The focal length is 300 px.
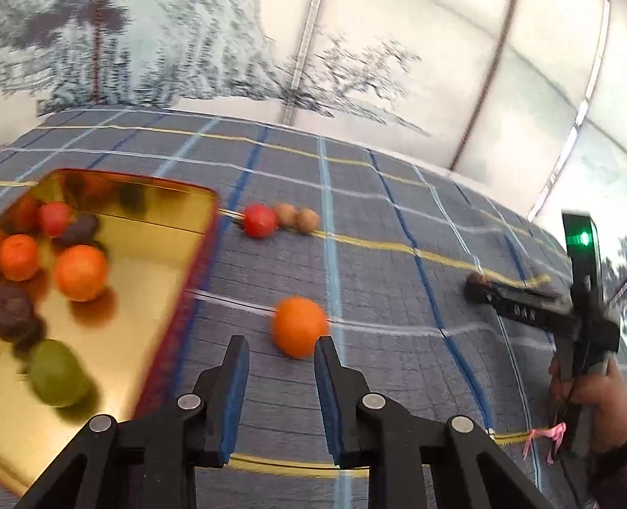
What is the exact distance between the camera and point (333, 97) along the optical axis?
0.670 meters

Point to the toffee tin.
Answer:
(188, 298)

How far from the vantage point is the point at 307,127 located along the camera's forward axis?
71.5 centimetres

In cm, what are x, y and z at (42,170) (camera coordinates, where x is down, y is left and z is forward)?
(-12.3, 36.2, 26.9)

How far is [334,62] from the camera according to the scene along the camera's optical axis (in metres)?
0.613

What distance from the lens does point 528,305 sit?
199mm

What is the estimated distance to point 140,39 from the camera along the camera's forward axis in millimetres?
464

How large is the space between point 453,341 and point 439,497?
0.699ft

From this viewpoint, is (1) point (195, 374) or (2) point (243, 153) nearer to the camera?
(1) point (195, 374)

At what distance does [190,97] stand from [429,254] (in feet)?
2.048

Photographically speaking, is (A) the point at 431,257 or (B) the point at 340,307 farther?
(A) the point at 431,257

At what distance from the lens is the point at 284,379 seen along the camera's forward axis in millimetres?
177

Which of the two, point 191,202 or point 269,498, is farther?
point 191,202

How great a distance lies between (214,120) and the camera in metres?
0.511

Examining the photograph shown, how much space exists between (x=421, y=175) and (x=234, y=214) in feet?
1.403

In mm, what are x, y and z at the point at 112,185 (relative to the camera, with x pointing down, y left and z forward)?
(-64, 176, 217)

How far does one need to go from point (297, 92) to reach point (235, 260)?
575 millimetres

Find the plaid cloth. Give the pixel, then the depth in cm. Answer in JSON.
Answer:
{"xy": [392, 259], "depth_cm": 30.8}

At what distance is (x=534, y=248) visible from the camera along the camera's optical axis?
50.9 centimetres

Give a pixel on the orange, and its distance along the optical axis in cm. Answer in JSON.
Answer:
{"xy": [299, 327], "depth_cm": 17.6}
